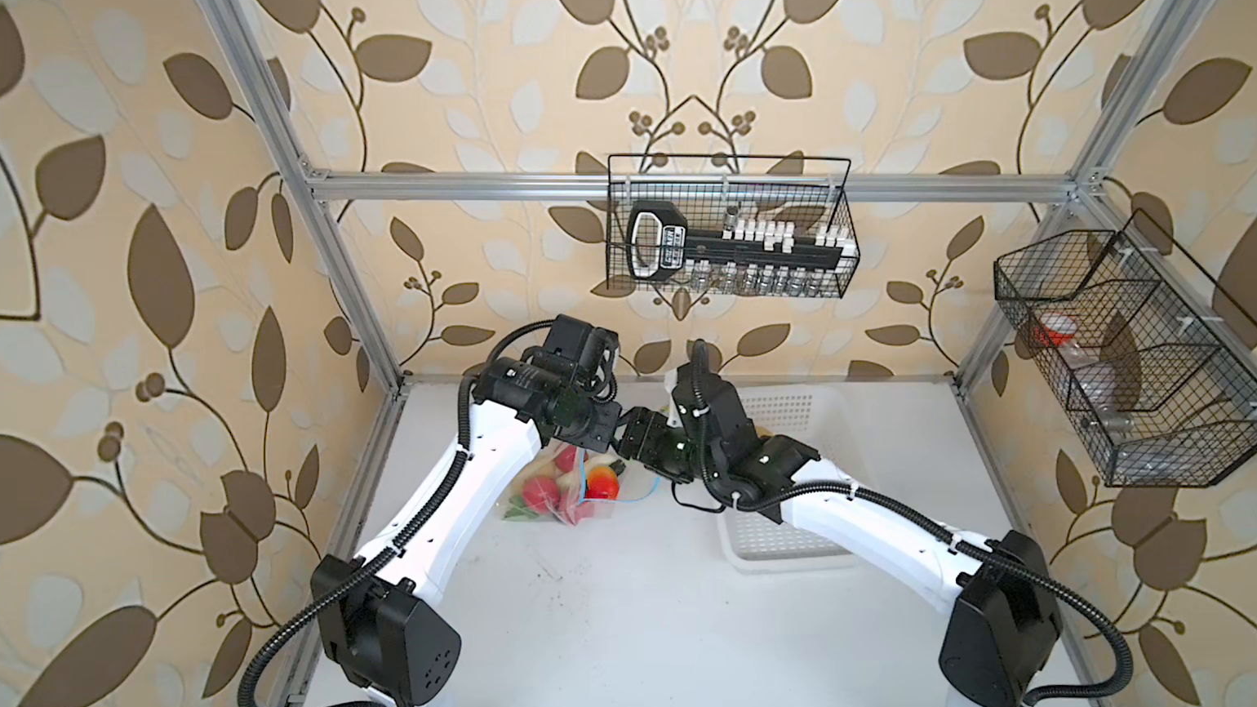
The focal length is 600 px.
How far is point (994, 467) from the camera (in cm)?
114.7
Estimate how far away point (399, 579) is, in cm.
45.4
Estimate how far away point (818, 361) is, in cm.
122.9
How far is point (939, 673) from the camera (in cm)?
52.4
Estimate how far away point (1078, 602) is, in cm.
42.9
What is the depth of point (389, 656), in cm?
45.3
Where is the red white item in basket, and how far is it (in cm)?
(1054, 330), 81.9 cm
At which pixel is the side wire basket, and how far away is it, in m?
(1117, 334), 0.820 m
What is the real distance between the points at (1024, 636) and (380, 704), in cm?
54.7
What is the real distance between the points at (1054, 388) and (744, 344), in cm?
54.0
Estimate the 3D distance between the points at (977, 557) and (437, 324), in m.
1.007
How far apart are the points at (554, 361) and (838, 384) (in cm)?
80.2
